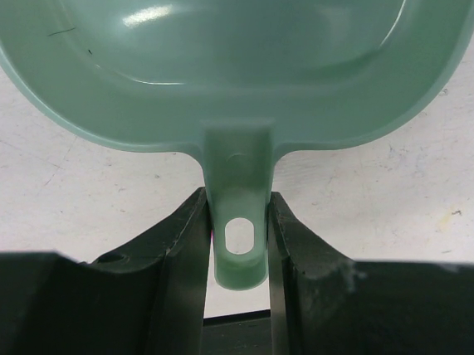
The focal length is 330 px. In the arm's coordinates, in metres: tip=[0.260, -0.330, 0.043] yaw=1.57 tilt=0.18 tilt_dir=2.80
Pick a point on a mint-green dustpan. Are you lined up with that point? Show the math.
Mint-green dustpan: pixel (234, 62)
Where the gripper would land: (238, 158)
Error right in the image ≈ -0.001 m
Error up in the image ≈ 0.056 m
Image right, in the arm's axes = (cos(yaw), sin(yaw)) = (cos(1.57), sin(1.57)) = (0.001, 1.000)
Image up, in the arm's axes = (-sin(yaw), cos(yaw)) = (-1.000, 0.001)
Move = error right * image right + error up * image up = -0.001 * (0.001, 1.000) + 0.056 * (-1.000, 0.001) = (-0.056, -0.001) m
New position = tip + move = (0.260, -0.330) + (-0.056, -0.001) = (0.204, -0.331) m
Length of the move = sqrt((-0.056)^2 + (-0.001)^2) = 0.056 m
Lined up (within 0.02 m)? 0.056 >= 0.02, so no
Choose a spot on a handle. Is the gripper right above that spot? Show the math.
Handle: pixel (238, 166)
Where the gripper would land: (238, 158)
Error right in the image ≈ 0.000 m
Error up in the image ≈ 0.029 m (measured parallel to the ground, though from here the point appears below the landing spot)
Image right, in the arm's axes = (cos(yaw), sin(yaw)) = (cos(1.57), sin(1.57)) = (0.001, 1.000)
Image up, in the arm's axes = (-sin(yaw), cos(yaw)) = (-1.000, 0.001)
Move = error right * image right + error up * image up = 0.000 * (0.001, 1.000) + 0.029 * (-1.000, 0.001) = (-0.029, 0.000) m
New position = tip + move = (0.260, -0.330) + (-0.029, 0.000) = (0.231, -0.330) m
Length of the move = sqrt((-0.029)^2 + 0.000^2) = 0.029 m
Lined up (within 0.02 m)? 0.029 >= 0.02, so no
